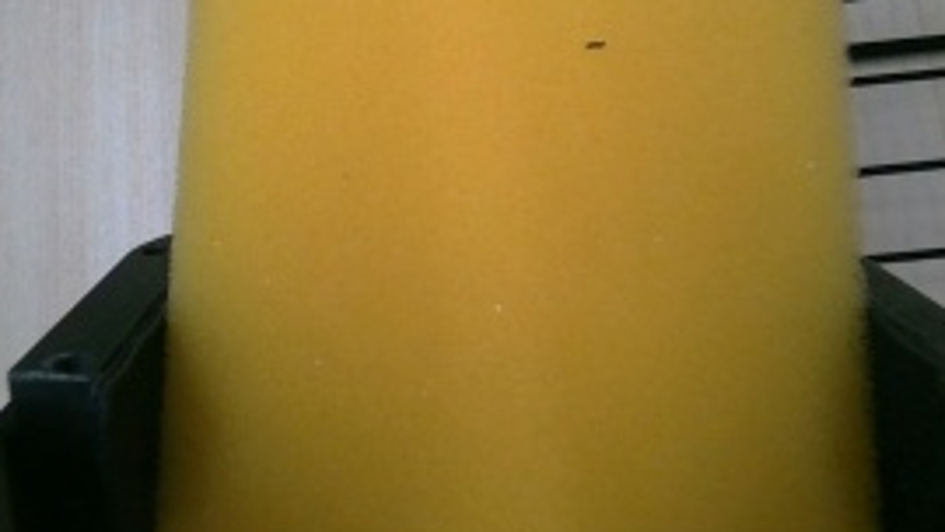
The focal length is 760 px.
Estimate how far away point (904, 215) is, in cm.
17.8
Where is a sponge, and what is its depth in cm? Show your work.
Position in the image: (519, 383)
Edge pixels: (176, 225), (852, 225)
Size in the image = 852 - 176 = 676 px
True size: about 6.5 cm
Distance = focal length * true size / size in the image = 760 * 6.5 / 676 = 7.3 cm
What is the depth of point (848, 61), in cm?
18.5
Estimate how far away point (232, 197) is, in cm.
7.2
